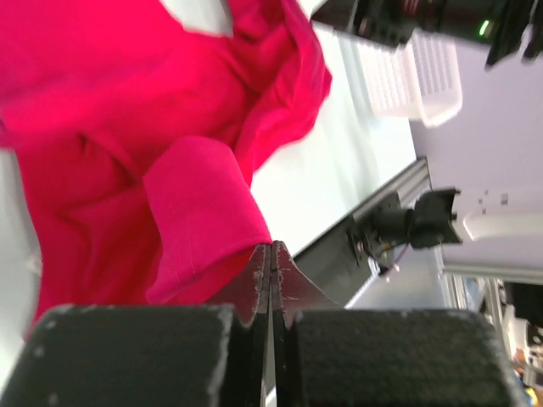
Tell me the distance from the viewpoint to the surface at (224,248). The surface at (224,248) is at a depth of 152 mm.
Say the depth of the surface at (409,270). From where the picture was taken, the surface at (409,270) is about 720 mm away.
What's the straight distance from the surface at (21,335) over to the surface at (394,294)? A string stretched from the surface at (21,335) to the surface at (394,294) would measure 608 mm.
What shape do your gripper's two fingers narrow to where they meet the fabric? A pointed tip
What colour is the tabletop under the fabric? The tabletop is white.
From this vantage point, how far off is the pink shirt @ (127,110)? Relative to the camera, the pink shirt @ (127,110) sits at a depth of 291 mm.
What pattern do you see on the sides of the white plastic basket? It has a grid of small holes.
